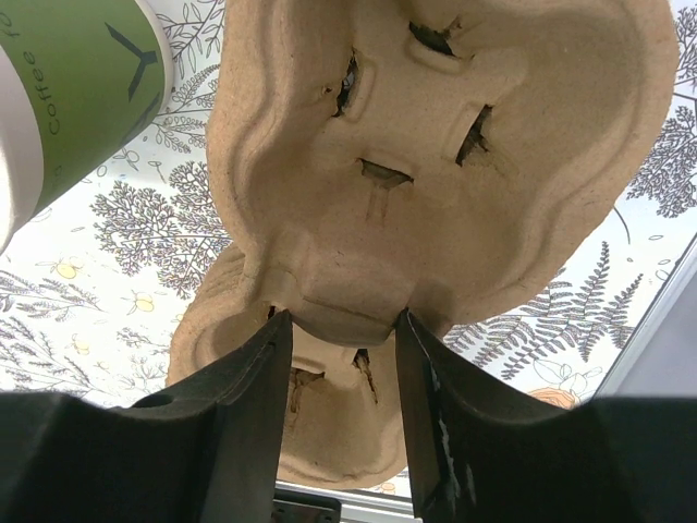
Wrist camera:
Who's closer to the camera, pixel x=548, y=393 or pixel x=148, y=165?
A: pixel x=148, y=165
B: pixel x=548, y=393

A

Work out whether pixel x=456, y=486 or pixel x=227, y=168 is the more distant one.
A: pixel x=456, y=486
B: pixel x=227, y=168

B

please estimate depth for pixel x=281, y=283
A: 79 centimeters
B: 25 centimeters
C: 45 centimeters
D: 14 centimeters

D

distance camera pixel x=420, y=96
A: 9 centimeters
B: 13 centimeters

B

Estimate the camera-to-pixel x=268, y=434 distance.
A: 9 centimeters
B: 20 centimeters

A

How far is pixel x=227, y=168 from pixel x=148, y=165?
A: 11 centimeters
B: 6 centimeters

A

